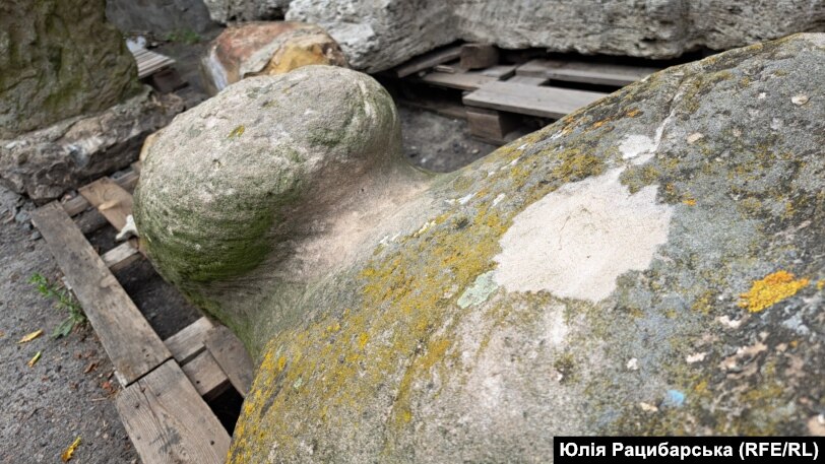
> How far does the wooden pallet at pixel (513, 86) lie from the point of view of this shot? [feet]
9.6 ft.
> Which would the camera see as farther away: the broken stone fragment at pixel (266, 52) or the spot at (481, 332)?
The broken stone fragment at pixel (266, 52).
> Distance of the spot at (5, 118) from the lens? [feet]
9.9 ft.
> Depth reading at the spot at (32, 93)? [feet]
10.0 ft.
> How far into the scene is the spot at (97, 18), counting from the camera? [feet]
10.3 ft.
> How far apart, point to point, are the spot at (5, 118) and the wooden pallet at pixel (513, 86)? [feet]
5.5 ft.
